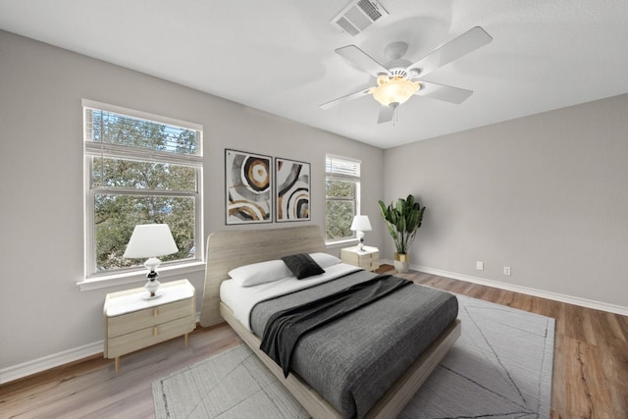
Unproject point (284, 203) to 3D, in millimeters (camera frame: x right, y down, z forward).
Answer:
(-447, -88, 3418)

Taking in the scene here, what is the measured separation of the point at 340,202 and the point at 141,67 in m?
3.32

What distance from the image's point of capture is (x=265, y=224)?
3.23m

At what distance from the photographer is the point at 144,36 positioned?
6.02 feet

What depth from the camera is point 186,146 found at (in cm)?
264

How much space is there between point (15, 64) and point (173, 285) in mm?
2200

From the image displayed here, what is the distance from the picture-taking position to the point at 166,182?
2.50 metres

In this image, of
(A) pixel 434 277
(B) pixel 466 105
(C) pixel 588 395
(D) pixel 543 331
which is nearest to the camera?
(C) pixel 588 395

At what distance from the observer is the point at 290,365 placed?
4.99 feet

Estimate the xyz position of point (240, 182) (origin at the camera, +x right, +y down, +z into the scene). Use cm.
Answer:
(-95, -36, 298)

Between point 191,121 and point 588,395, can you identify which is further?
point 191,121

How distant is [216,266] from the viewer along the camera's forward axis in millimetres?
2650

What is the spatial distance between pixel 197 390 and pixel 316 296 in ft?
3.66

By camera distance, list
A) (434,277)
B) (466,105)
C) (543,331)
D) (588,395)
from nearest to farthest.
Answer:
(588,395) → (543,331) → (466,105) → (434,277)

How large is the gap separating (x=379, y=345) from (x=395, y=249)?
3.87m

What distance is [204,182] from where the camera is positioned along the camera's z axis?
2703 millimetres

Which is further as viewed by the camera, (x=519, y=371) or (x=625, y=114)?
(x=625, y=114)

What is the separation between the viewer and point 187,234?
2.67 m

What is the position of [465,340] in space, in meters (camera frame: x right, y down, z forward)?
(1.52, 1.31, 2.30)

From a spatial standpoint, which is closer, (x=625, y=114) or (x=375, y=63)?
(x=375, y=63)

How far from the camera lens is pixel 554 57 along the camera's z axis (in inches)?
80.7

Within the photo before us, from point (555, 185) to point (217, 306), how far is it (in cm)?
480

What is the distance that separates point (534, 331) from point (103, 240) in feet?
14.7
